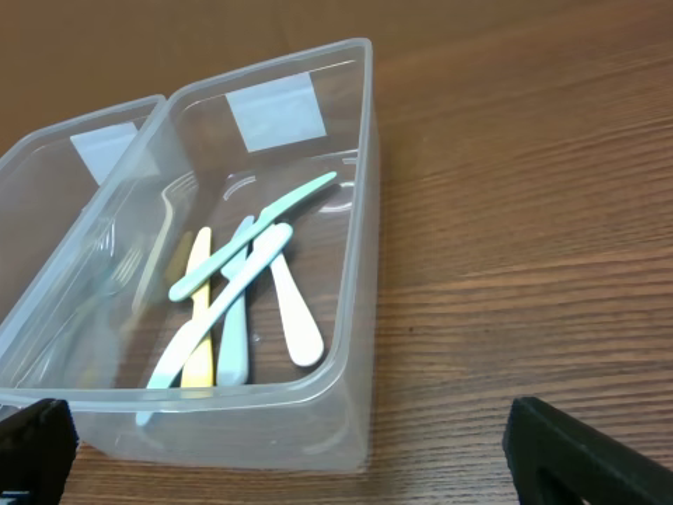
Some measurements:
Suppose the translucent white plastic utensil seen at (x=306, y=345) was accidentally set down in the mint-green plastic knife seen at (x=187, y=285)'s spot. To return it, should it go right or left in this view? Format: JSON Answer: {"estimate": "right"}
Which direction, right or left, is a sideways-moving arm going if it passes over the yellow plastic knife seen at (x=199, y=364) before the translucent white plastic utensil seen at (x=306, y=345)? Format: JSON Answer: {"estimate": "right"}
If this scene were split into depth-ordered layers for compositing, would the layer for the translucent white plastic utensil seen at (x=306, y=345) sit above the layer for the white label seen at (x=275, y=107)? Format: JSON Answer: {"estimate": "yes"}
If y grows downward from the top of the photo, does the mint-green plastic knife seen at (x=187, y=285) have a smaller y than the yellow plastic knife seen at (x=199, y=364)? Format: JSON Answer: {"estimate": "yes"}
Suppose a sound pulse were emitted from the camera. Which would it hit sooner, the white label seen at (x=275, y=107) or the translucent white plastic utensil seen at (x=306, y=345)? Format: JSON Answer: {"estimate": "the translucent white plastic utensil"}
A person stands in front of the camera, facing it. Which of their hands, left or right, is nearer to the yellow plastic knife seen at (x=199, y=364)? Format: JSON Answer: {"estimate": "right"}
